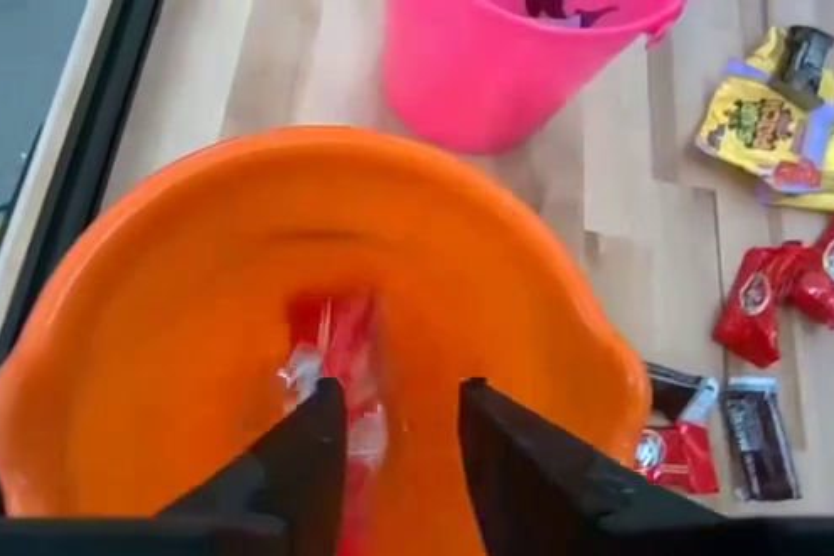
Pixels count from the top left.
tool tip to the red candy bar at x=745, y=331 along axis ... 18.2 centimeters.
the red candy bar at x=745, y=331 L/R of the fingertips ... Right.
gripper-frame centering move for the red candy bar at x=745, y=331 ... 20.5 centimeters to the right and 5.9 centimeters down.
